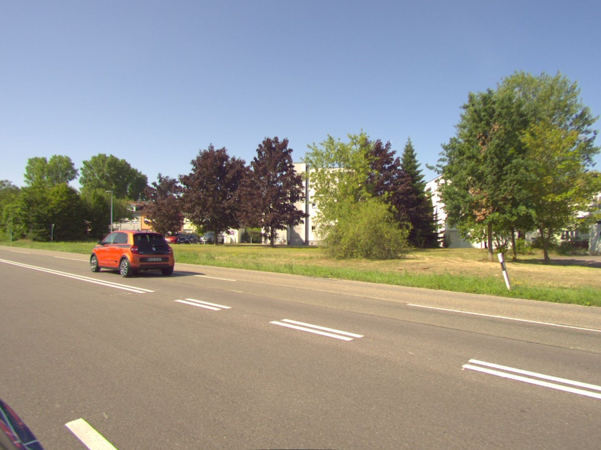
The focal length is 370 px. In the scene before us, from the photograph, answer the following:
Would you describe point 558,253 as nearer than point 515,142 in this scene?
No

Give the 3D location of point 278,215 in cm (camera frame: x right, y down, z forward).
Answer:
(-186, -79, 3238)

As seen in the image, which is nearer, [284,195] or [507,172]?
[507,172]

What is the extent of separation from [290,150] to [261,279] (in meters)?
24.0

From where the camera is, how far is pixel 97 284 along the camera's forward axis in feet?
34.3

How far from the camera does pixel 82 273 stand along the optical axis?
1345cm

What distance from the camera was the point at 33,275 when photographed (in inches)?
506

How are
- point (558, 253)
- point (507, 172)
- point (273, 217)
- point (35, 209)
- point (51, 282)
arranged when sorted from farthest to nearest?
1. point (35, 209)
2. point (558, 253)
3. point (273, 217)
4. point (507, 172)
5. point (51, 282)

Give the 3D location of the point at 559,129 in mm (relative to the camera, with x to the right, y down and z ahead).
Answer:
(14738, -5265, 21432)

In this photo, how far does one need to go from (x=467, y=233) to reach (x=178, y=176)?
31473mm

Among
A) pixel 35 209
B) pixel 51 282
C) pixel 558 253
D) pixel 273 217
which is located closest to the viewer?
pixel 51 282

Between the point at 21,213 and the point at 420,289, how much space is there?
6742cm

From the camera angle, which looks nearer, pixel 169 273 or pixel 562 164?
pixel 169 273

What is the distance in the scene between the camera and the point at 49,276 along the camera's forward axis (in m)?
12.3

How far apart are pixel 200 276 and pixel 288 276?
3.35 metres

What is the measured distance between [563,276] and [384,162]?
79.3 feet

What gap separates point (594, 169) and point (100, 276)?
922 inches

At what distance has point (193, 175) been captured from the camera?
38.7 m

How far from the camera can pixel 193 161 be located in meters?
39.9

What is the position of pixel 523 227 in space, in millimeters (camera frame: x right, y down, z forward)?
(14627, 167, 24652)

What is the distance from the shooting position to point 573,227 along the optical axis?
20593mm

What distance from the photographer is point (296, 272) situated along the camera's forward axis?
1446cm

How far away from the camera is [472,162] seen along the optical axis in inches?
701
